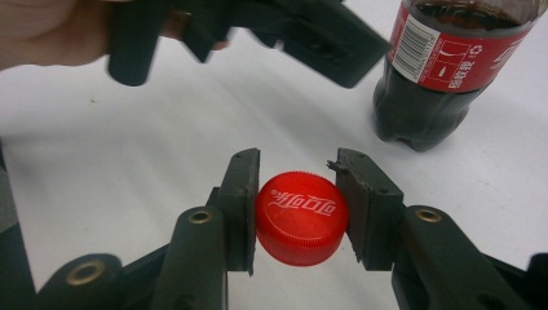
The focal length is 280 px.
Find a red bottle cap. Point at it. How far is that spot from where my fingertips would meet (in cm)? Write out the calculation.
Where the fingertips would meet: at (295, 171), depth ≈ 11.2 cm
Red bottle cap: at (300, 224), depth ≈ 7.2 cm
Ahead = object depth − fingertip depth = 7.2 − 11.2 = -4.0 cm
Right of the fingertips ≈ -0.2 cm
Down from the fingertips ≈ 1.1 cm
Total distance = √(ahead² + right² + down²) = √((-4.0)² + (-0.2)² + 1.1²) = 4.2 cm
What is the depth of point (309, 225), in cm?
7.2
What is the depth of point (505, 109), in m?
0.22
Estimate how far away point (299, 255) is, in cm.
7.1
